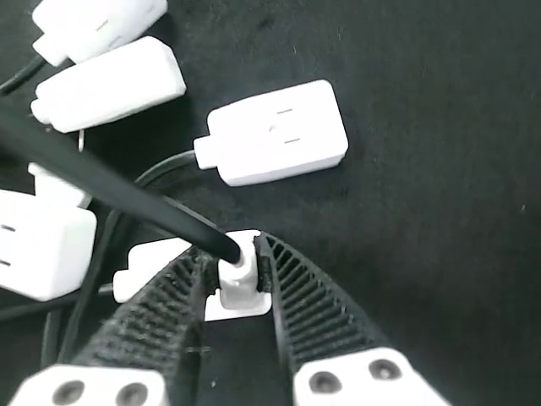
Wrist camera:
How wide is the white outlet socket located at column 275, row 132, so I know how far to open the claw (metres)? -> 0.032 metres
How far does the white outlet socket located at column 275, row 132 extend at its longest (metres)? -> 0.056 metres
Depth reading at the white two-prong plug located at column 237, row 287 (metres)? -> 0.120 metres
